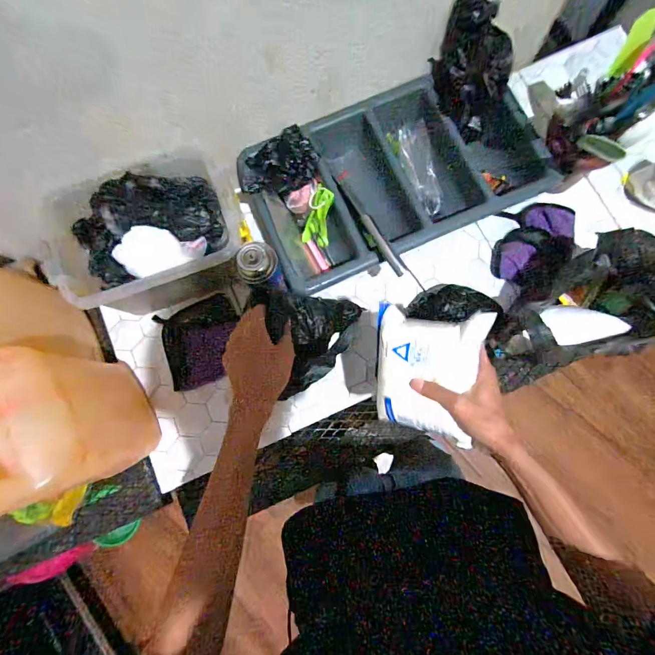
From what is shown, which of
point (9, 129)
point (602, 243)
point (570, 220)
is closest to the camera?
point (9, 129)

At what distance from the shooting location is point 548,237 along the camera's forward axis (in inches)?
26.62

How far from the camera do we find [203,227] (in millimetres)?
564

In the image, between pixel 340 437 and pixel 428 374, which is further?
pixel 340 437

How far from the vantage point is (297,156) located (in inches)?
24.46

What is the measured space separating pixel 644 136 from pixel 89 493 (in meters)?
1.273

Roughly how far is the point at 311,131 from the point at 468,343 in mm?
505

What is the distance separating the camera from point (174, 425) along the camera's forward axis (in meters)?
0.648

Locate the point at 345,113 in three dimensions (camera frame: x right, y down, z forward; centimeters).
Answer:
(3.3, -40.1, 66.3)

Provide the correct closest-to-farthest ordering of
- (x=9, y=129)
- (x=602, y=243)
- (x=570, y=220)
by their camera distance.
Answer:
1. (x=9, y=129)
2. (x=602, y=243)
3. (x=570, y=220)

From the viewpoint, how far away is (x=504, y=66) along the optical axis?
594 mm

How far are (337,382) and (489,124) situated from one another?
0.555m

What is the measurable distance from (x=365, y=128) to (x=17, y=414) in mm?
689

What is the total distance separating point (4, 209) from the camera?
1.824 ft

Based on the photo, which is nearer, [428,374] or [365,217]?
[428,374]

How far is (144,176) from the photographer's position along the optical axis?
53.4 cm

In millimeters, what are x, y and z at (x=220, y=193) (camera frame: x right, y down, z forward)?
(-165, -205, 543)

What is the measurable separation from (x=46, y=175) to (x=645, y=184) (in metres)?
1.044

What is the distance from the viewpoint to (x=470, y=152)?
25.84 inches

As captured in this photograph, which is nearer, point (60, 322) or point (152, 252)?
point (152, 252)

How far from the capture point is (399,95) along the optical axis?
0.647 m

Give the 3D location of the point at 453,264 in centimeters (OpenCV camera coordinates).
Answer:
(25.2, -12.7, 70.8)

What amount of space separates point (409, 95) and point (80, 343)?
739 mm
